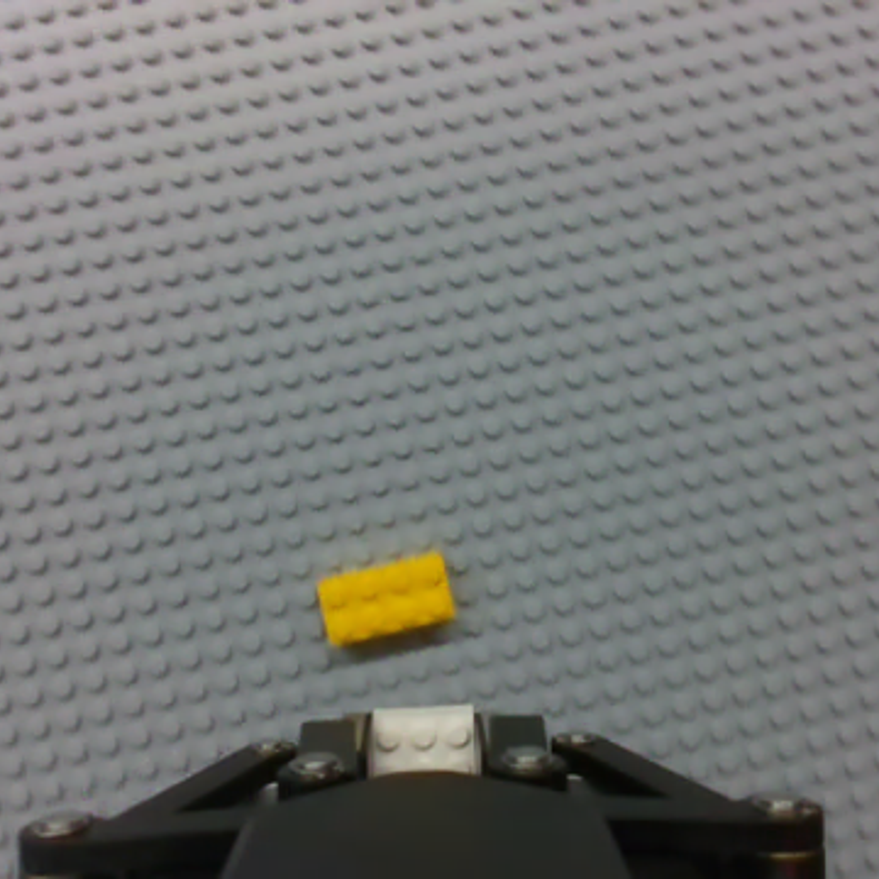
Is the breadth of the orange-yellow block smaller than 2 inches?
yep

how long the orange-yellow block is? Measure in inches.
1.3 inches

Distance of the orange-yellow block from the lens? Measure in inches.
10.8 inches

